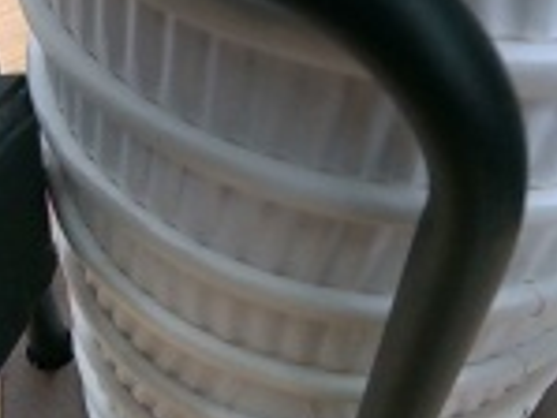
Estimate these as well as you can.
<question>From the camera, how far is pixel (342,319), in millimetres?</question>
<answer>68</answer>
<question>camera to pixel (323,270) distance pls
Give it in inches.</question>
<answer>2.6</answer>
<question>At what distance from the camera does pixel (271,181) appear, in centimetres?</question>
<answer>5.8</answer>
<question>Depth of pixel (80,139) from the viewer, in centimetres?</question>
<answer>7.2</answer>
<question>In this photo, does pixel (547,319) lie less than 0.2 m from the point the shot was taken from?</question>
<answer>Yes.</answer>
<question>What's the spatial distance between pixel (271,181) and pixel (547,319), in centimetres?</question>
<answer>3.2</answer>
